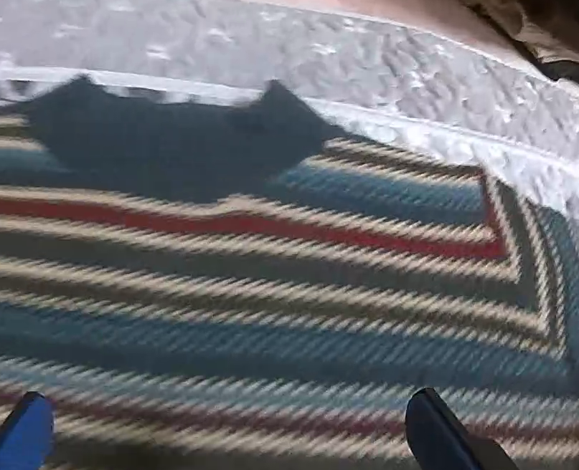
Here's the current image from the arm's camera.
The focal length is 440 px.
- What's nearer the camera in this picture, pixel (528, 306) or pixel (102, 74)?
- Pixel (528, 306).
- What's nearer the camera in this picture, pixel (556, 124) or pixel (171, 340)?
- Pixel (171, 340).
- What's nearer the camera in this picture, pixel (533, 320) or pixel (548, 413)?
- Pixel (548, 413).
